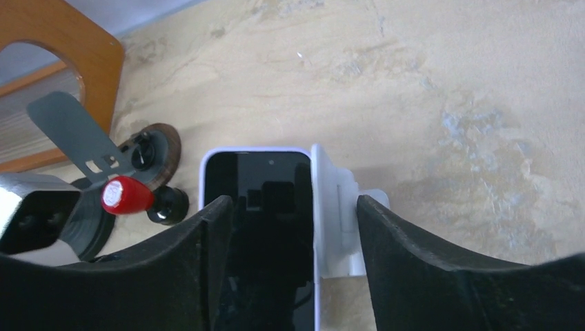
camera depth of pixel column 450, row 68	25.6 cm
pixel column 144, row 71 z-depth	42.9 cm
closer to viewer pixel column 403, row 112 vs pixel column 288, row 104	pixel column 403, row 112
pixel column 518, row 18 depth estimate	24.6 cm
